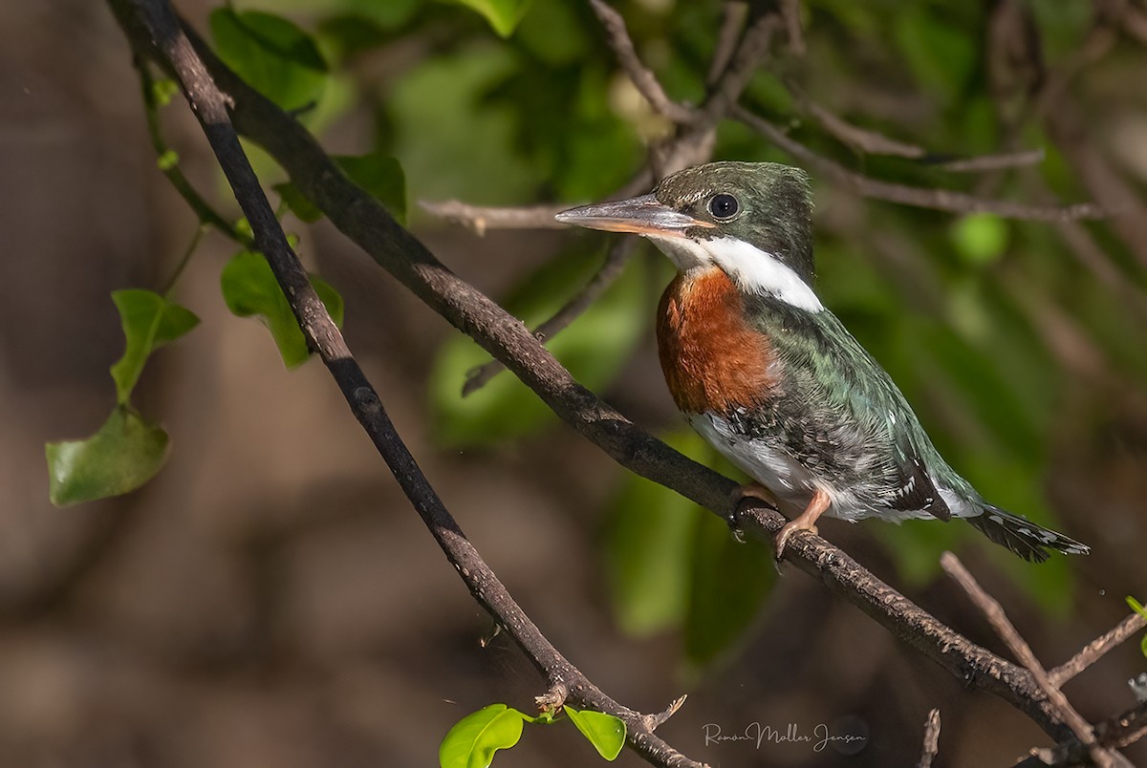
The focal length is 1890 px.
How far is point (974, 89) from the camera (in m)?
0.738
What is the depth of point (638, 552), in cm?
72.8
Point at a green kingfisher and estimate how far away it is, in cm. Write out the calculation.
Position in the image: (787, 360)
Edges: (654, 190), (1026, 557)
Apparent span = sqrt((1026 - 654)^2 + (557 - 190)^2) = 523 px
Physical span ≈ 15.8 cm
Depth = focal length * physical span / apparent span = 1890 * 15.8 / 523 = 57.1 cm
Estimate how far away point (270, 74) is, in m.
0.658
